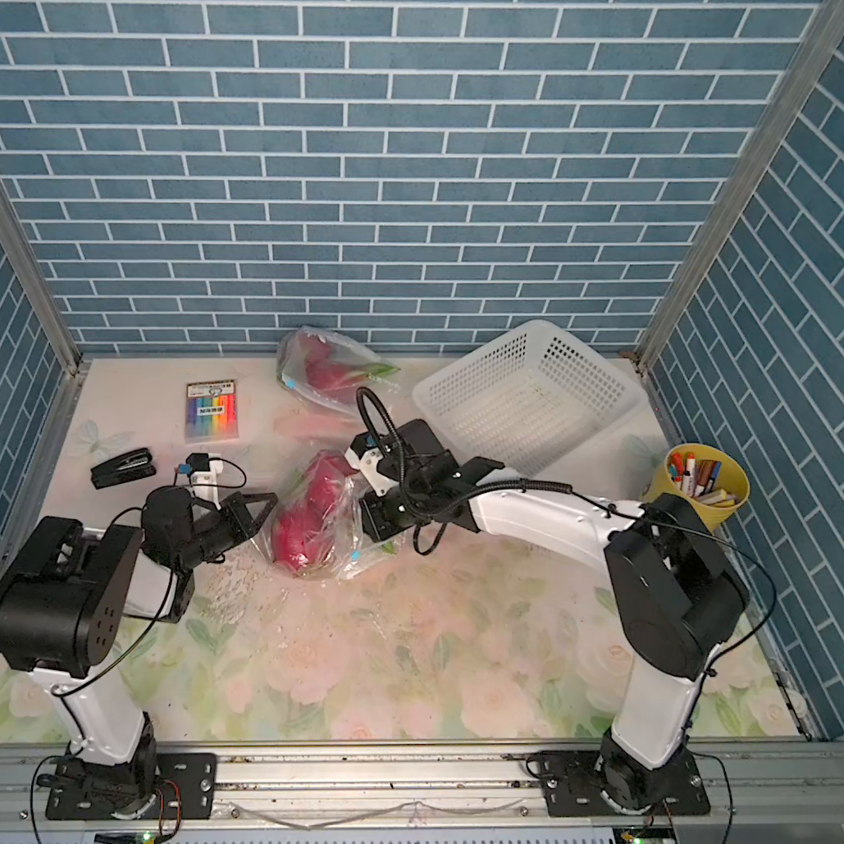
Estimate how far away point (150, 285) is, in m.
1.133
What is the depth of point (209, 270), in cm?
111.2
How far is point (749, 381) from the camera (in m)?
0.974
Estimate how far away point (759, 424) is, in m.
0.948
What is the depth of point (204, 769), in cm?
76.0
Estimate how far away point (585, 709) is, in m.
0.820
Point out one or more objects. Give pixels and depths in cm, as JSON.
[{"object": "clear zip-top bag", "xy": [318, 528], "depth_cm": 82.3}, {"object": "white plastic basket", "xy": [529, 396], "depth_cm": 117.1}, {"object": "aluminium base rail", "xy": [301, 822], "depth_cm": 73.3}, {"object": "black stapler", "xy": [134, 465], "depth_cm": 104.3}, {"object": "back zip bag with dragonfruit", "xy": [319, 365], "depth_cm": 107.0}]
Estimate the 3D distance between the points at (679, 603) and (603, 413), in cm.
66.9
